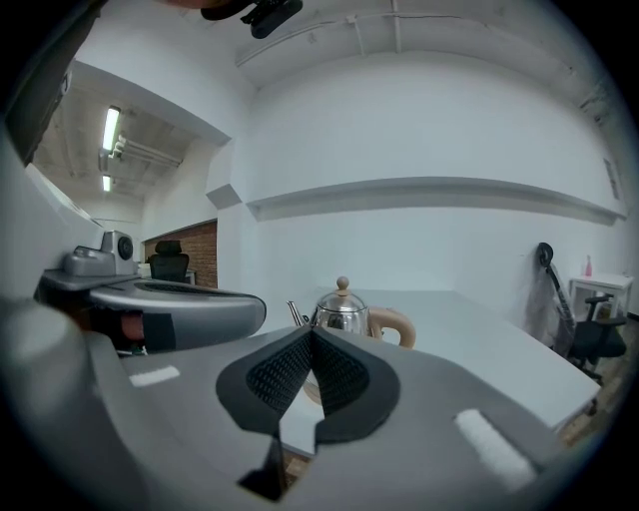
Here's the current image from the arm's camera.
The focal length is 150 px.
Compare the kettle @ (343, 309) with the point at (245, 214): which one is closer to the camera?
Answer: kettle @ (343, 309)
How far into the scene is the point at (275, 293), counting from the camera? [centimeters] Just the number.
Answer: 129.5
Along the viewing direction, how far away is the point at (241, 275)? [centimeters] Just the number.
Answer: 119.2
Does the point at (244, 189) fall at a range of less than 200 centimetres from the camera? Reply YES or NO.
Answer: YES
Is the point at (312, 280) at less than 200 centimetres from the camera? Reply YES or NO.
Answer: YES
